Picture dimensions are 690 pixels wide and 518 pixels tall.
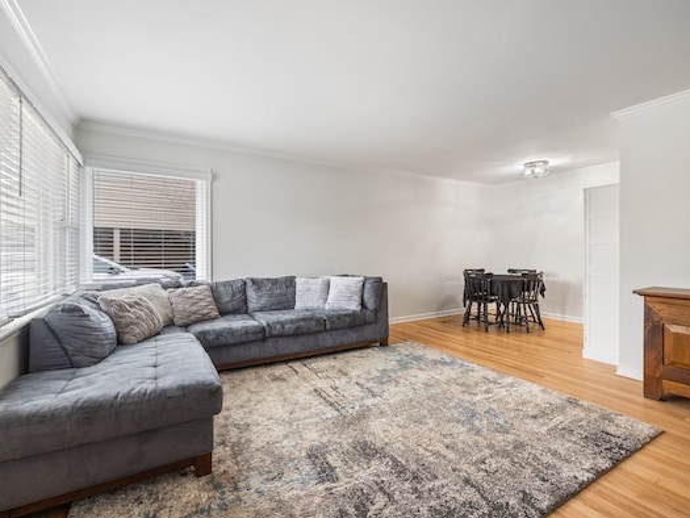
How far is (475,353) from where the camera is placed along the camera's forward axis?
3.99 m

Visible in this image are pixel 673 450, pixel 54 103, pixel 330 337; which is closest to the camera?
pixel 673 450

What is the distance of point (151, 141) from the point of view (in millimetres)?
3839

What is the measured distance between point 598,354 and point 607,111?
2.49 metres

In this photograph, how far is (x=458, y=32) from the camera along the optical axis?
6.92 feet

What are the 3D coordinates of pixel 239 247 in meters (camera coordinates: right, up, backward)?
(-1.35, 0.14, -4.32)

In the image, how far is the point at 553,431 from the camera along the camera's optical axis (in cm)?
223

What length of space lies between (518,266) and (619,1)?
525cm

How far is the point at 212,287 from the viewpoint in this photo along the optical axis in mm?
3840

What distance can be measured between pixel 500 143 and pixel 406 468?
3.86 meters

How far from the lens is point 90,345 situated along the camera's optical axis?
83.8 inches

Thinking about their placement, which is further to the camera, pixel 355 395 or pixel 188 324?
pixel 188 324

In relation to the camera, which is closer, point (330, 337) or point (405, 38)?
point (405, 38)

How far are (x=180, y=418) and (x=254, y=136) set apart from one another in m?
3.15

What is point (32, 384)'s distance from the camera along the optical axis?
5.75ft

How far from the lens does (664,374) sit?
2.72 metres

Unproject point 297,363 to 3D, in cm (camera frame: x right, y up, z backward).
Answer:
(-51, -111, -361)

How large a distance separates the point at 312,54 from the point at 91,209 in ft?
9.48

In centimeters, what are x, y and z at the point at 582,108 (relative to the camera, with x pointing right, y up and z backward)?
(222, 141, -325)

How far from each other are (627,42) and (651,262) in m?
1.94

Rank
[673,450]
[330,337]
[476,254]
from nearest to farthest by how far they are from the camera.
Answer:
[673,450] < [330,337] < [476,254]

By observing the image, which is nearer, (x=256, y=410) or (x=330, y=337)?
(x=256, y=410)

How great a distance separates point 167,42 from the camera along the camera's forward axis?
2.19 m
